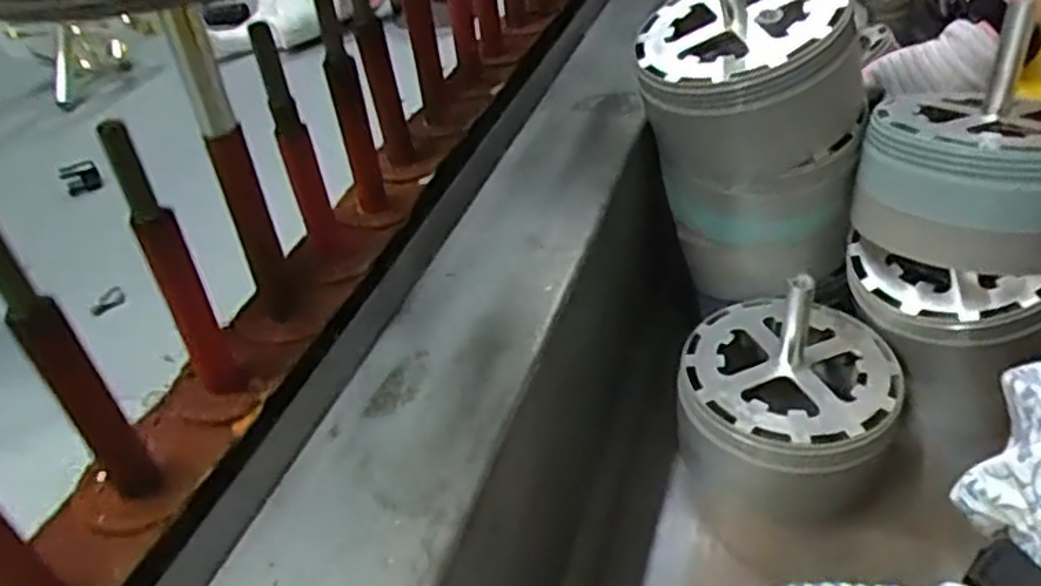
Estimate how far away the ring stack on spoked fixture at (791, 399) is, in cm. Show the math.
Endpoints: (801, 273), (801, 525)
Physical size ≈ 15.9 cm
Apparent size = 525 - 273 = 252 px
Focal length ≈ 790 px
Distance = focal length × physical size / apparent size = 790 × 15.9 / 252 = 49.8 cm
